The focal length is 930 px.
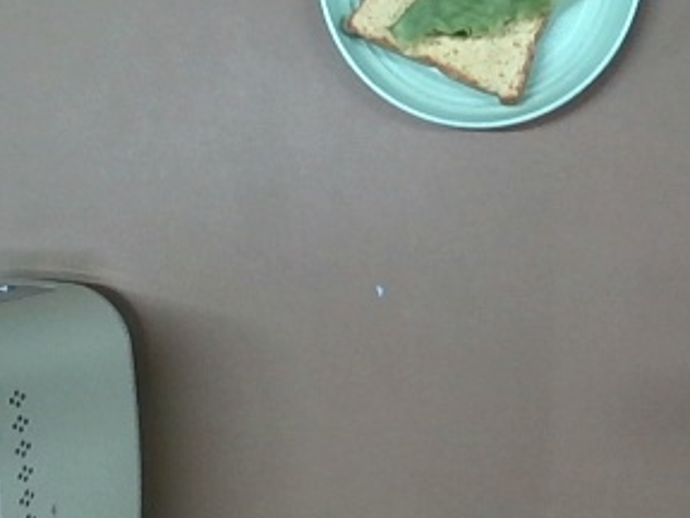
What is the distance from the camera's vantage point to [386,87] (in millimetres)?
576

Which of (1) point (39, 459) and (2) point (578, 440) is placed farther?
(2) point (578, 440)

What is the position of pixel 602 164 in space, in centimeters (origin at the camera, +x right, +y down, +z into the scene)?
(16.1, -5.9, 56.4)

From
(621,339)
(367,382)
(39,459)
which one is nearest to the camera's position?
(39,459)

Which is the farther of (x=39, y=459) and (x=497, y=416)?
(x=497, y=416)

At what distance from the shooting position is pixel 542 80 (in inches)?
22.04

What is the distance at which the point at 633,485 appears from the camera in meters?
0.573

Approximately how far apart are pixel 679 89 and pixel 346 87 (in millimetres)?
210

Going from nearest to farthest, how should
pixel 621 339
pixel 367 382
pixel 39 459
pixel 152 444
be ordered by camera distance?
pixel 39 459, pixel 621 339, pixel 367 382, pixel 152 444

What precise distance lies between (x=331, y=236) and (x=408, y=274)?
56 millimetres

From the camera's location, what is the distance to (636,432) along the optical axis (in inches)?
22.43

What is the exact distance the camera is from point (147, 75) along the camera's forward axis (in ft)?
2.070

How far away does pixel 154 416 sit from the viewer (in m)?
0.648

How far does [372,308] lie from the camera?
1.988 ft

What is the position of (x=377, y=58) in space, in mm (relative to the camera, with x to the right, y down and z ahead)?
(21, -124, 581)

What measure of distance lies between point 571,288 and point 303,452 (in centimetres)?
20.7

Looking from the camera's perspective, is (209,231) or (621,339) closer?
(621,339)

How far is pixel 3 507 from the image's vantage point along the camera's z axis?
0.496m

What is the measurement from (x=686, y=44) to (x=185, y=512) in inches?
17.61

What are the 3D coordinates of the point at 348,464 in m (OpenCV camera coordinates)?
(0.004, 0.135, 0.618)

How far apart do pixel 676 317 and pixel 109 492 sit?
36.7 cm

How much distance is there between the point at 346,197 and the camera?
1.985 feet

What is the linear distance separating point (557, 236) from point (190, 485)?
296 millimetres
